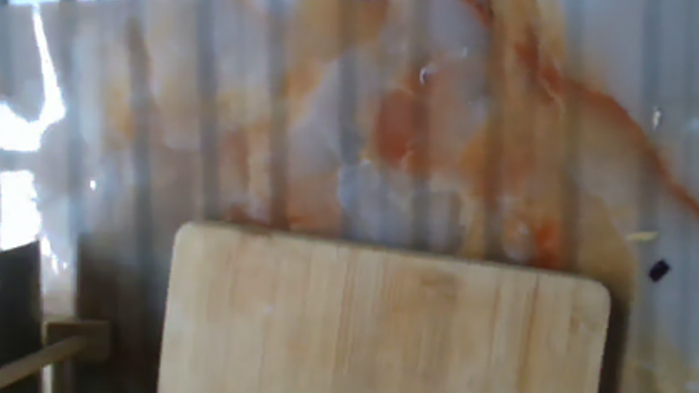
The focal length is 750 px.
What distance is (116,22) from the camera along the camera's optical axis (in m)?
0.432

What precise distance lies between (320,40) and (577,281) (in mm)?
188

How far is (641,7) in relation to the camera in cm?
39.2

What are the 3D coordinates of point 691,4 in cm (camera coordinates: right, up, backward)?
(17.6, 9.9, -38.9)

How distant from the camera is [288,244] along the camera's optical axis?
0.406 m

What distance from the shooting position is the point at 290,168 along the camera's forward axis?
0.422 metres

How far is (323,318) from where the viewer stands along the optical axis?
1.329 feet

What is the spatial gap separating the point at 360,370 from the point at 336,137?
5.01 inches

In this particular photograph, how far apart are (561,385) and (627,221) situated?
0.093m

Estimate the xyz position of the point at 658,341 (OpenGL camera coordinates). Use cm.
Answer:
(16.5, -7.8, -39.8)

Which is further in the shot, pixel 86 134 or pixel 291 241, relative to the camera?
pixel 86 134

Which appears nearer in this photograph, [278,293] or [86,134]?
[278,293]

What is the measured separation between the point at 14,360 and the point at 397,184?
21.3 cm

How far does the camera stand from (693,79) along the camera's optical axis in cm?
39.0

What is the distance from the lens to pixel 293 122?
1.380 ft

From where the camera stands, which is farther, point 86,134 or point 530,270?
point 86,134

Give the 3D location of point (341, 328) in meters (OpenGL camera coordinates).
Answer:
(-0.004, -0.071, -0.404)

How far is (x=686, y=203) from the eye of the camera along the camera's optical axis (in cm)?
39.3

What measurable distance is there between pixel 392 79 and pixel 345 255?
0.324ft

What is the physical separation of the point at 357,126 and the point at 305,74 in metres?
0.040

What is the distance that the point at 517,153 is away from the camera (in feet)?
1.326
